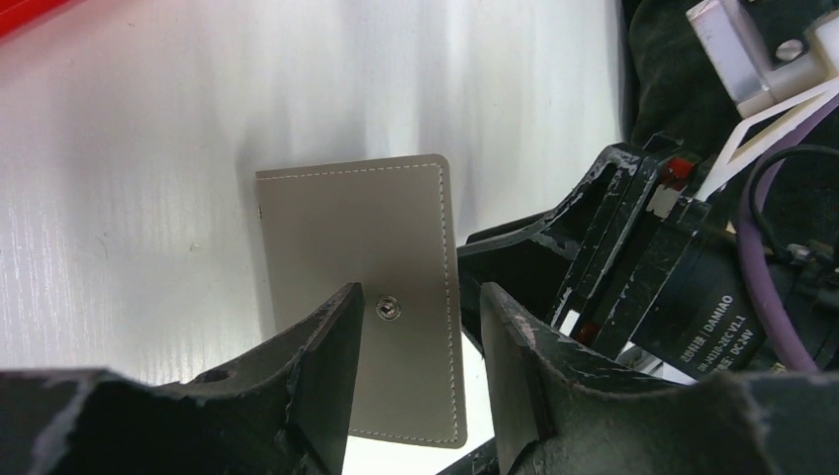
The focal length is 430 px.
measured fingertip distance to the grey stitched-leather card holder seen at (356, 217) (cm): 3.4
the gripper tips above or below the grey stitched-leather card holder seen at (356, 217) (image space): below
